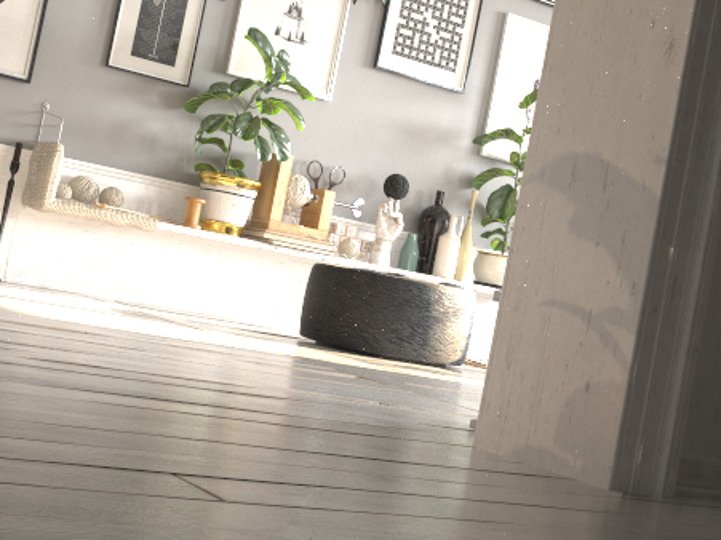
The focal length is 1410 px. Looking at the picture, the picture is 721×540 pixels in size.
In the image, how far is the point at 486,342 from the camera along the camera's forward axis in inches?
308

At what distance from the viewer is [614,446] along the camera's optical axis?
2.50m

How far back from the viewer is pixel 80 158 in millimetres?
6564

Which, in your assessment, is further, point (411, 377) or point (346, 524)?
point (411, 377)

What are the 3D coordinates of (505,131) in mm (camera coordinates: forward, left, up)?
(7514, -779, 740)

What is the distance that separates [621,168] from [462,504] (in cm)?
86

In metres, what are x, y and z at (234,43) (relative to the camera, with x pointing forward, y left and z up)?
(6.86, 0.61, 1.10)

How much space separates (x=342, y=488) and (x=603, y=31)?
1185mm

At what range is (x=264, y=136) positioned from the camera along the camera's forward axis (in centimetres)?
702

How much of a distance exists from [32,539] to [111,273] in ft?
17.9

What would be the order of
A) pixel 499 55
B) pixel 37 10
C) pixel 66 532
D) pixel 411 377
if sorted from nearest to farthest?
pixel 66 532
pixel 411 377
pixel 37 10
pixel 499 55

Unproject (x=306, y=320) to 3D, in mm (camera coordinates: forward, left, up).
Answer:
(5945, 224, -208)

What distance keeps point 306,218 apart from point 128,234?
882 millimetres

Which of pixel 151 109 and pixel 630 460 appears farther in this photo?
pixel 151 109

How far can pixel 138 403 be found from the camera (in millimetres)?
2536

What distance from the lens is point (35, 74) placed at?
6424 mm

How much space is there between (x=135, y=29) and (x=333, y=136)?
3.86ft

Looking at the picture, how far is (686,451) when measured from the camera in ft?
8.67

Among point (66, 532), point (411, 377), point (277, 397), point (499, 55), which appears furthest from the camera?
point (499, 55)

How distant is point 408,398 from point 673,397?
1374 millimetres

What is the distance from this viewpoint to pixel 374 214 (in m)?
7.38

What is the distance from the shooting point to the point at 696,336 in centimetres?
254

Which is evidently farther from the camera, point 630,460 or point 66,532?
point 630,460
